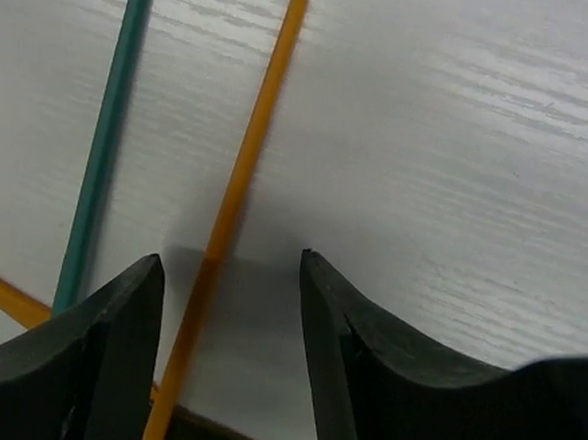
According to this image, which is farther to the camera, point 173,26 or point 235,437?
point 235,437

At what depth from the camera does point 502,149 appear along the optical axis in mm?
138

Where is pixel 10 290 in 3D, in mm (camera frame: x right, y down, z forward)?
(-88, 22, 158)

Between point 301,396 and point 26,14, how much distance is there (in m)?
0.14

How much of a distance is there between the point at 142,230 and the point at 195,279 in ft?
0.07

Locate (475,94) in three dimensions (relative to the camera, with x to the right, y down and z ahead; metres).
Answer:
(0.045, -0.031, 0.135)

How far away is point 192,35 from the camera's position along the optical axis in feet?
0.44

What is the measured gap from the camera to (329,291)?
0.11 metres

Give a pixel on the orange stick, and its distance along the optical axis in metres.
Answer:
(250, 138), 0.139 metres

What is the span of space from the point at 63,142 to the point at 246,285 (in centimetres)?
6.6

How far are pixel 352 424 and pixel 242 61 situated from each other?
9.6 cm

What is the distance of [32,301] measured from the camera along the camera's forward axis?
160 millimetres

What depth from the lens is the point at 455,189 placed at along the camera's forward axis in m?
0.14

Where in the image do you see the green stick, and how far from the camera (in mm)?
(106, 138), 142 mm

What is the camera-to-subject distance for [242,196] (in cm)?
14.5

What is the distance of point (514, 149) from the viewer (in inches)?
5.42

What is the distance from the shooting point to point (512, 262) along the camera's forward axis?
0.477 feet

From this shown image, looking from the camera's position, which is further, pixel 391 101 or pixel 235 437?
pixel 235 437

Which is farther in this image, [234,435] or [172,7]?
[234,435]
